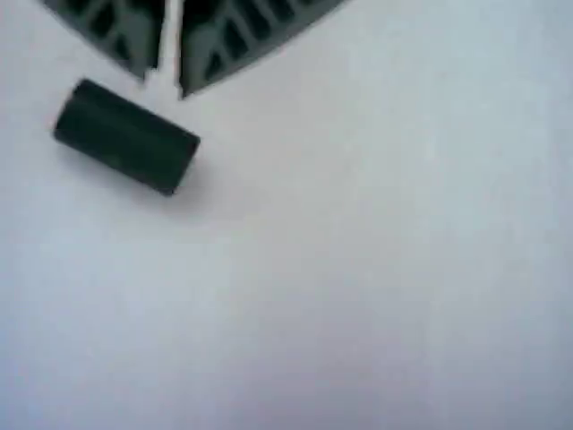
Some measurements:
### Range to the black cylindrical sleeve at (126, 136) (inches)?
9.5 inches

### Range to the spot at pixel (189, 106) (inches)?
10.6 inches

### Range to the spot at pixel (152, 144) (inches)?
9.5 inches

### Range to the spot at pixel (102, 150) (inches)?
9.7 inches

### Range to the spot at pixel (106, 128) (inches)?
9.5 inches

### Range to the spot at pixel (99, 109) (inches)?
9.4 inches

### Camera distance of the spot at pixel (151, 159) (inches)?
9.6 inches

